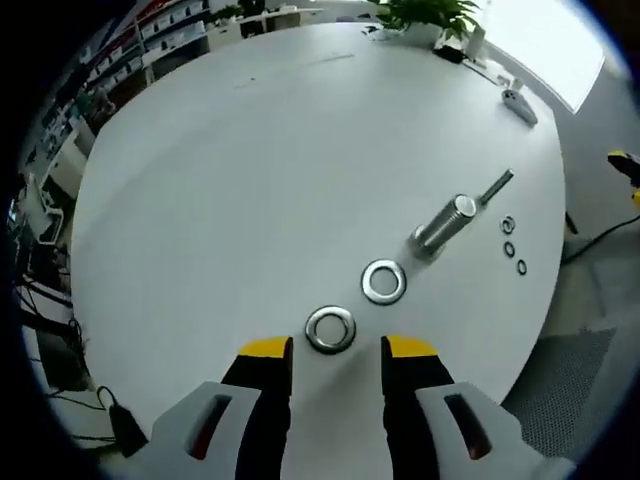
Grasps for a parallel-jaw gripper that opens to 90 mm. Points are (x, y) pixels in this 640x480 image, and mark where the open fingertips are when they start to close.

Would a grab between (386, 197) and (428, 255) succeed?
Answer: No

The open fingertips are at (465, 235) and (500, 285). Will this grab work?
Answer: No

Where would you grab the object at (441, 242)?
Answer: [[425, 200], [464, 254]]

